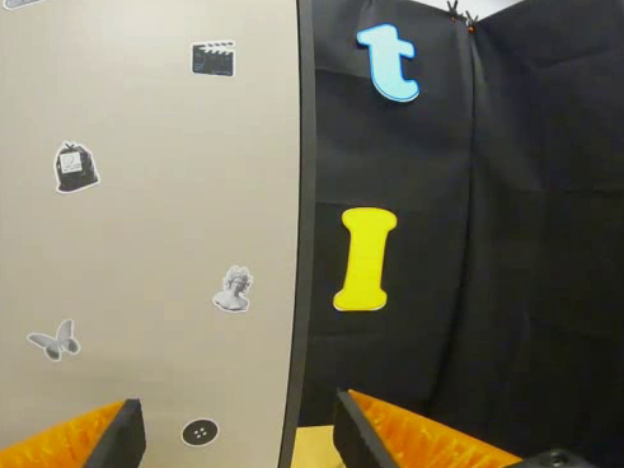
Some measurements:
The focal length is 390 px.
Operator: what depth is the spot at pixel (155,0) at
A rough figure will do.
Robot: 242 mm.
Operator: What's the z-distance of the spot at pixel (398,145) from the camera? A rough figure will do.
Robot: 848 mm.
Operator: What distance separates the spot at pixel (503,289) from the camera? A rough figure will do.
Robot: 791 mm.
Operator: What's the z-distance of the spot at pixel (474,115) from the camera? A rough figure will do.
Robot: 866 mm.
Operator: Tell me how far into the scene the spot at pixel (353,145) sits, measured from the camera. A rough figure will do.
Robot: 832 mm.
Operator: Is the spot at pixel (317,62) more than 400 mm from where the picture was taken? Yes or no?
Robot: Yes.
